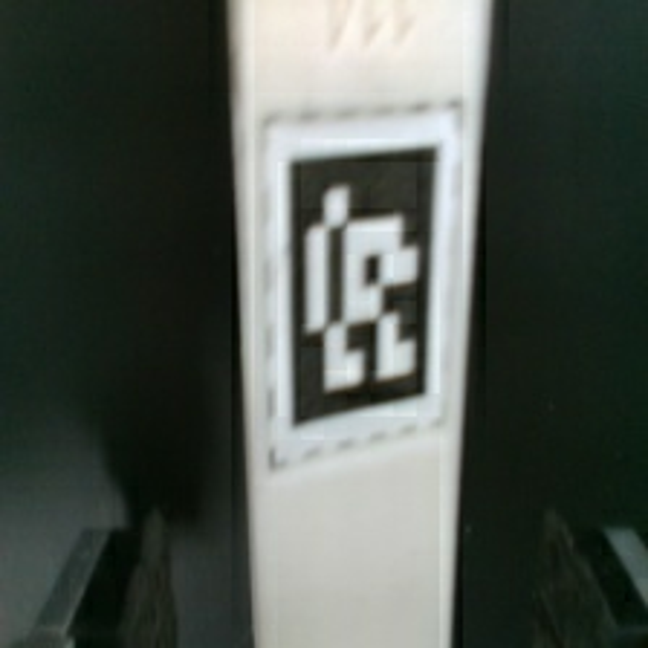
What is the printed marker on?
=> a white upright strip
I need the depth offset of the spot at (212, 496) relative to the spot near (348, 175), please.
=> 3.6 cm, approximately.
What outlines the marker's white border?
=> a dashed line
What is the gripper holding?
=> nothing
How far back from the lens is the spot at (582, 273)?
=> The depth is 10.4 cm.
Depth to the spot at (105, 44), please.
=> Its depth is about 7.4 cm.
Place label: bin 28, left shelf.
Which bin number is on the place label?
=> The place label says bin 28.
